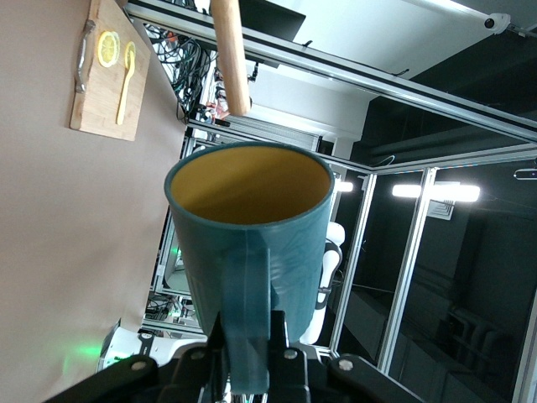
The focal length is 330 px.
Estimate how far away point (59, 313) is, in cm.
66.9
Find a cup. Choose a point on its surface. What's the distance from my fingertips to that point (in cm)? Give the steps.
Where the fingertips would meet: pixel (250, 328), depth ≈ 16.4 cm
Cup: pixel (252, 243), depth ≈ 12.8 cm
Forward = object depth - fingertip depth = 12.8 - 16.4 = -3.6 cm
Right of the fingertips ≈ 0.3 cm
Down from the fingertips ≈ -4.7 cm
Straight-line distance = sqrt(forward^2 + right^2 + down^2) = sqrt((-3.6)^2 + 0.3^2 + (-4.7)^2) = 5.9 cm
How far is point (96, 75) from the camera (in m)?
0.562
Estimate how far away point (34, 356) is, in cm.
60.3
